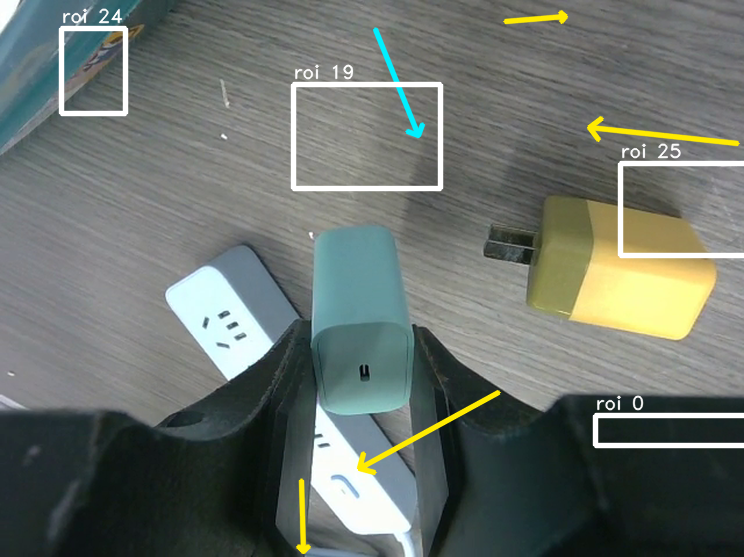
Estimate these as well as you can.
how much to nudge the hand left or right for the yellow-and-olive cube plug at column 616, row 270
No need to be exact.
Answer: right by 69mm
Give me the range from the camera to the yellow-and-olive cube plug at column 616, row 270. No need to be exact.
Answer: roughly 122mm
